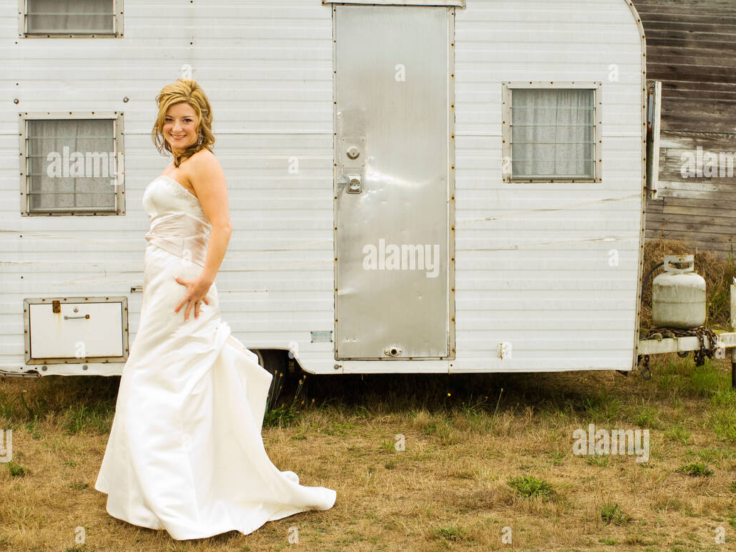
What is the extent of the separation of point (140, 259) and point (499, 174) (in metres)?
2.57

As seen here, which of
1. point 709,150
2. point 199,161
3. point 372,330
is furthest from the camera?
point 709,150

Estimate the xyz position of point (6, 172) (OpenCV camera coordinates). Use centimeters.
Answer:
(-247, -71, 595)

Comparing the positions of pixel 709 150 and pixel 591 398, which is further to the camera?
pixel 709 150

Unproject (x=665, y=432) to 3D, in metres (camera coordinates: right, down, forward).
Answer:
(2.04, 1.07, 5.76)

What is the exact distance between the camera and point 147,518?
159 inches

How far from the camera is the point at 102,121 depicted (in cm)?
599

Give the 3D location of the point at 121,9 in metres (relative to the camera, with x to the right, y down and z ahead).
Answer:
(-1.69, -1.84, 6.00)

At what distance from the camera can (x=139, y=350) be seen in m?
4.02

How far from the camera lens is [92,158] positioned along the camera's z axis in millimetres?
5977

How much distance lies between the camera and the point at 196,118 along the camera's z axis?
3979 millimetres

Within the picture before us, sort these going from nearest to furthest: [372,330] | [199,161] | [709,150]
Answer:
1. [199,161]
2. [372,330]
3. [709,150]

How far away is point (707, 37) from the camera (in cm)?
971

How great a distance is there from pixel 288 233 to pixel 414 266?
91cm

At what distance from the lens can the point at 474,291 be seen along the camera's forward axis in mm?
5994

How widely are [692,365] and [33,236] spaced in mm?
5486

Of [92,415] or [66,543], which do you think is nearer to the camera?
[66,543]

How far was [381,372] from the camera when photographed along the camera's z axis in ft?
19.3

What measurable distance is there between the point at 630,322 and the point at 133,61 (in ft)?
12.9

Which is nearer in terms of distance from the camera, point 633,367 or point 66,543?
point 66,543

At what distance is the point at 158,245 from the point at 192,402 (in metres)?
0.75

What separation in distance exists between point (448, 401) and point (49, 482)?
2.99m

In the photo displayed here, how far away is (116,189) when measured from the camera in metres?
5.98
